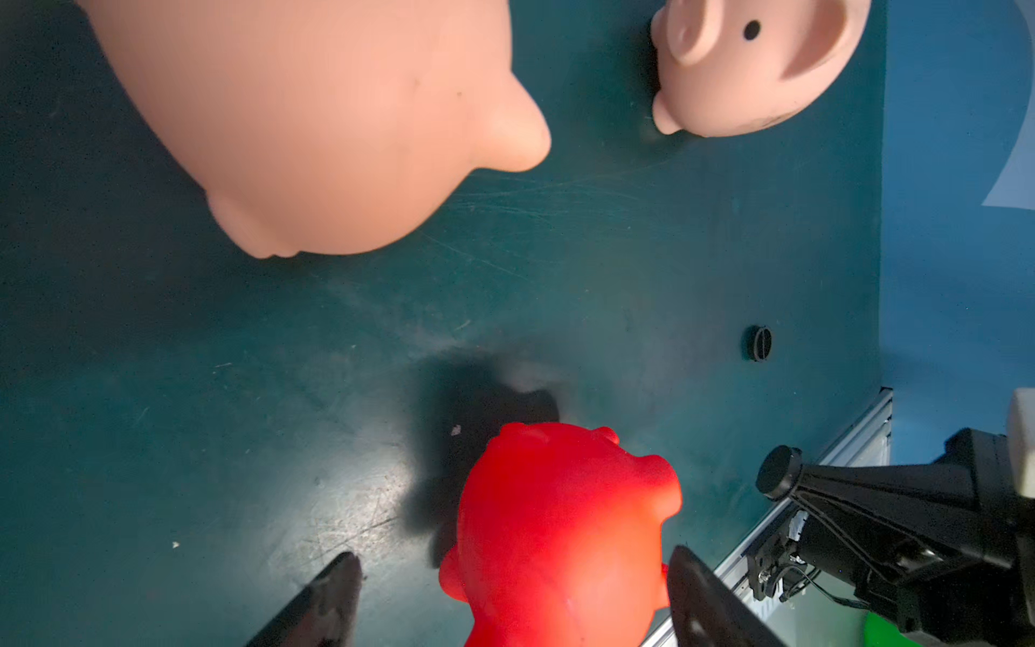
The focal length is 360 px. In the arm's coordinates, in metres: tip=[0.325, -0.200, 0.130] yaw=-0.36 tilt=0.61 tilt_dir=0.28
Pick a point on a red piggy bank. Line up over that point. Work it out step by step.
Red piggy bank: at (555, 569)
Spot straight below the gripper: (405, 411)
Error right in the picture ~ 0.036 m
Error up in the picture ~ -0.041 m
Picture right, in the arm's axes = (cos(yaw), sin(yaw)) = (cos(-0.36), sin(-0.36)) = (0.936, -0.352)
Picture up, in the arm's axes = (-sin(yaw), cos(yaw)) = (0.352, 0.936)
Move = error right * picture right + error up * picture up = 0.036 * (0.936, -0.352) + (-0.041) * (0.352, 0.936) = (0.019, -0.051) m
Goal = tip + move = (0.325, -0.200) + (0.019, -0.051) = (0.344, -0.251) m
Length of the move = sqrt(0.019**2 + (-0.051)**2) = 0.054 m
Lined up before moving (within 0.02 m)? 0.054 >= 0.02, so no
